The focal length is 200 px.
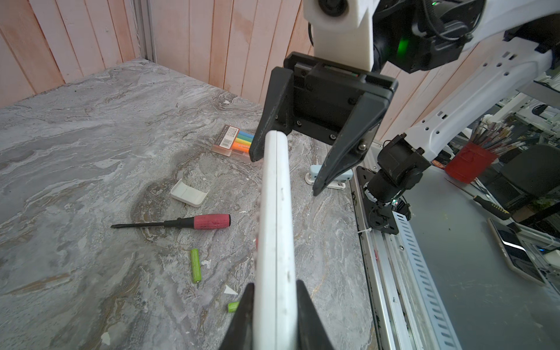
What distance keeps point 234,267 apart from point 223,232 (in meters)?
0.056

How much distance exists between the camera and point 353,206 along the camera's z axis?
18.00 inches

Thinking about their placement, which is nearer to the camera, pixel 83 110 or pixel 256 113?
pixel 83 110

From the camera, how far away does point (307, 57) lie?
0.176m

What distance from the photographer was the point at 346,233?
39.6 cm

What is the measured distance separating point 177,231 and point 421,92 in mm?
777

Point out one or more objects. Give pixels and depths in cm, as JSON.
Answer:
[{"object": "red-handled screwdriver", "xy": [194, 222], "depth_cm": 30.0}, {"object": "small white cover", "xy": [189, 194], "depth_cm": 34.2}]

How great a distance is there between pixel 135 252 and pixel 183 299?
0.296 ft

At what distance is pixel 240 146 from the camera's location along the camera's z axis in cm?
45.2

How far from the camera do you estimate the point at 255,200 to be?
38.4 cm

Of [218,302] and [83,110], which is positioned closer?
[218,302]

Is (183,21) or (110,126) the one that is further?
(183,21)

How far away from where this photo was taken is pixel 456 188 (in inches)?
26.26

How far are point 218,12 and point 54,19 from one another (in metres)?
0.373

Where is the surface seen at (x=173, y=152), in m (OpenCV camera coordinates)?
(-0.205, -0.054, 0.402)

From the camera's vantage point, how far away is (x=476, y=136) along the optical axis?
25.88 inches

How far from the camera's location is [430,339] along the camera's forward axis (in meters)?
0.304

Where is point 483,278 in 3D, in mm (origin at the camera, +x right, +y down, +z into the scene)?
(456, 198, 425)
